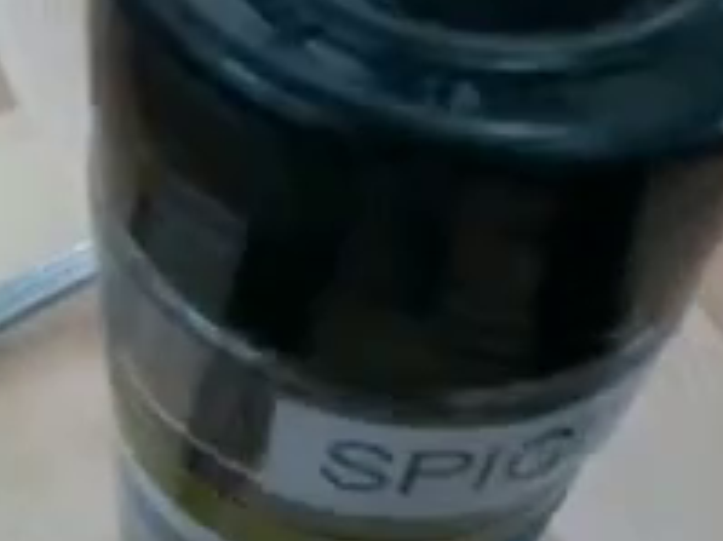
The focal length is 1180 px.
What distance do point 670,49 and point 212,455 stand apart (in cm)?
4.2

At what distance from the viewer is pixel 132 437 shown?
94 mm

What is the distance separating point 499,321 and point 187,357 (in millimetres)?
22

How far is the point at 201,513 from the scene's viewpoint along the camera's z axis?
0.092 metres

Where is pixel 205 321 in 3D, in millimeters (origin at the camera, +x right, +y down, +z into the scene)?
(-10, 3, 74)

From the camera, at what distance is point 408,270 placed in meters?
0.065

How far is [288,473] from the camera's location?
8.3 centimetres

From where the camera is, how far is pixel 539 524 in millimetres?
100

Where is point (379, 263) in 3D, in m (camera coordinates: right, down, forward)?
(0.001, 0.000, 0.065)

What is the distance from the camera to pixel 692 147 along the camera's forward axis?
0.206ft

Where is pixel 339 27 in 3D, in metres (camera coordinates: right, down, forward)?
(-0.001, -0.012, 0.062)

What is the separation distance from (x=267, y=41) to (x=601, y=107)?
0.056ft

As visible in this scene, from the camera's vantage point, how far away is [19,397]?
0.164m

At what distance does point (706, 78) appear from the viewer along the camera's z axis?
65mm

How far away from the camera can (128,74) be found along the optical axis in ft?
0.218
